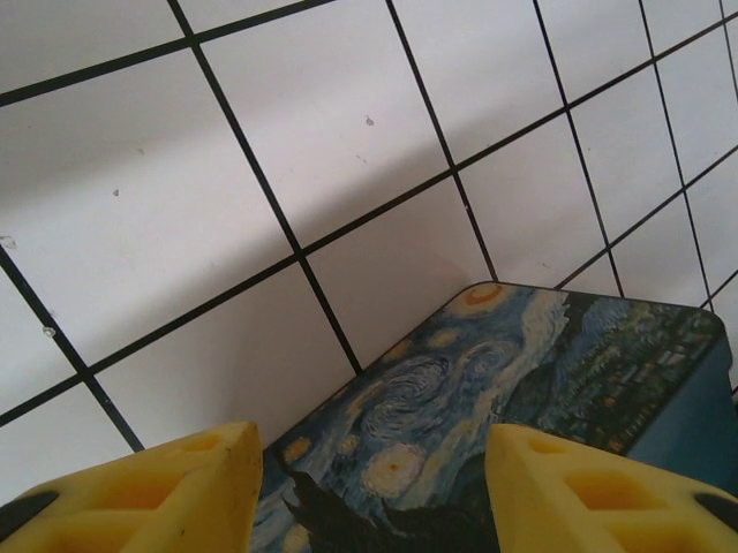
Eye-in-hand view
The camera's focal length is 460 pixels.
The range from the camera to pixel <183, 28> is 184 mm.
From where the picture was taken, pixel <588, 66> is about 294 mm away.
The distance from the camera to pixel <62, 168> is 169 mm.
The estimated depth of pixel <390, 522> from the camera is 135 mm.
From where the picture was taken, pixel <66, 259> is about 172 mm away.
